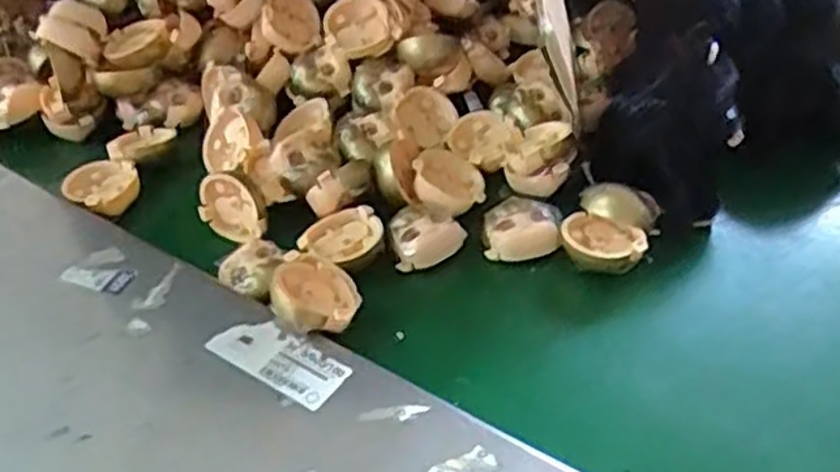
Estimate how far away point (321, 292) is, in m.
0.458
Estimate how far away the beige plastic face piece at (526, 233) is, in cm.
53.4
